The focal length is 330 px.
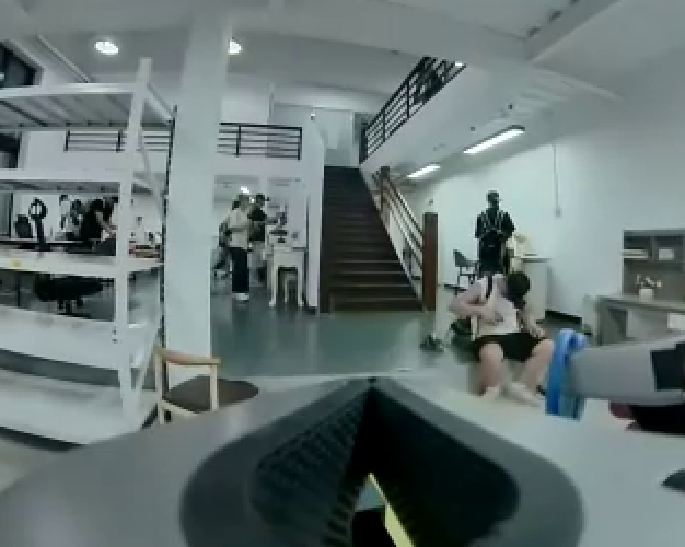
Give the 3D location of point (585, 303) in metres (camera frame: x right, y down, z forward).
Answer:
(2.268, 0.348, 2.675)

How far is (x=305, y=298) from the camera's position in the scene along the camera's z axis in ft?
13.458

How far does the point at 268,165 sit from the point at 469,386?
4410 mm

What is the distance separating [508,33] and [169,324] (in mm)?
3109

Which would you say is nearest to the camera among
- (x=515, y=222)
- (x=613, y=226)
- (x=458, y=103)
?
(x=613, y=226)

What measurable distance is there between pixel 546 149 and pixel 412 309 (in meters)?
2.517

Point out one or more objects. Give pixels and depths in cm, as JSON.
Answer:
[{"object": "staircase", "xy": [364, 243], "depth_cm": 432.7}]

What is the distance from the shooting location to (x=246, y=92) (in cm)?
573.3

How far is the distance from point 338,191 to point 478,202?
210.4 cm

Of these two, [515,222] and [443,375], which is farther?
[515,222]

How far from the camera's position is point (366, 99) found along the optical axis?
17.742 feet

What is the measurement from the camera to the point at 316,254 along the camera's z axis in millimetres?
3773

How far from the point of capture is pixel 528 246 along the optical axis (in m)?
3.711

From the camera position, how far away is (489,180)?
14.190ft

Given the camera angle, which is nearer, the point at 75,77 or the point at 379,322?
the point at 379,322

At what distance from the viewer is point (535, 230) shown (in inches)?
141.68

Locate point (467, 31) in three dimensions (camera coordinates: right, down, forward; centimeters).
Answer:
(90.8, -175.4, 190.4)

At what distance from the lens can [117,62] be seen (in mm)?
4606
